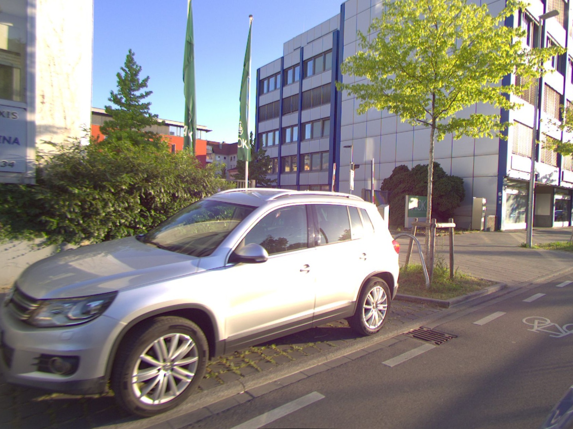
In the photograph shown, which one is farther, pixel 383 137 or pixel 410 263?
pixel 383 137

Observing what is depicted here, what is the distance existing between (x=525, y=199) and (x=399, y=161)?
28.7ft

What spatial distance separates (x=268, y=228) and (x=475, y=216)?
1843 centimetres

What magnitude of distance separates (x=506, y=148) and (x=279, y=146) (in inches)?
1028

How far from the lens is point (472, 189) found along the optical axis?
21.4 m

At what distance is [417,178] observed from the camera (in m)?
20.5

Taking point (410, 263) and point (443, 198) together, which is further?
point (443, 198)

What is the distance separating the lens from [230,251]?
4.59 meters

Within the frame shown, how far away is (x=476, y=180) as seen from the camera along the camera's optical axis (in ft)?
69.8

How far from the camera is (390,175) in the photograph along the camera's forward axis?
76.7 feet

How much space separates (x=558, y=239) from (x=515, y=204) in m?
7.32

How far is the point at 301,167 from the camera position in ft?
129

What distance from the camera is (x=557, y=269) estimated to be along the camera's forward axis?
8961mm

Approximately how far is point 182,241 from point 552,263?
10656mm

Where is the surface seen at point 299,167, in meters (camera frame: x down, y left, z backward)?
(-4.96, -1.42, -39.11)

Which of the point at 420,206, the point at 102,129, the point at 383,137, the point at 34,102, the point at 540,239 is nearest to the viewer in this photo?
the point at 34,102

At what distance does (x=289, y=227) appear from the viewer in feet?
13.3

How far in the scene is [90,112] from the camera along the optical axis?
7.38m

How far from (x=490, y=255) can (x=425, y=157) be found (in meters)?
14.8

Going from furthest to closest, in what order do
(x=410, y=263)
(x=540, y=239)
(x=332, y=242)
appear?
(x=540, y=239), (x=410, y=263), (x=332, y=242)

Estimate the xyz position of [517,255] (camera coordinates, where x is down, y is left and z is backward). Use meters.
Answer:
(1.21, -7.04, -10.66)

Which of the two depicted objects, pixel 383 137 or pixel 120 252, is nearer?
pixel 120 252

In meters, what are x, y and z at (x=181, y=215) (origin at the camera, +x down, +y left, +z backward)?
(0.01, 1.16, -3.94)
